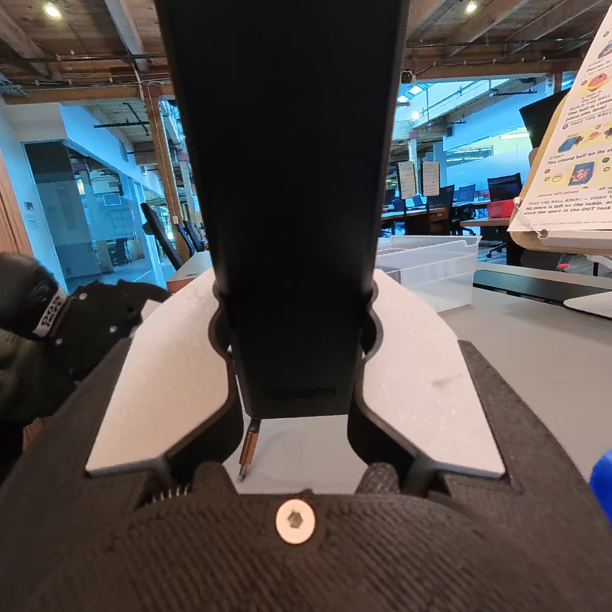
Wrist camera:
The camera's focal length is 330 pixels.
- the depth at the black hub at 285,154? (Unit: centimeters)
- It's about 7.6 centimeters away.
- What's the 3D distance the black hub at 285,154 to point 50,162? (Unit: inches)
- Roughly 249.8 inches.
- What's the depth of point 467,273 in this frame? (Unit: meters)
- It's 0.491 meters away.
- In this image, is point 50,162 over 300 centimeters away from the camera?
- yes
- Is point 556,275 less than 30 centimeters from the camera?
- no
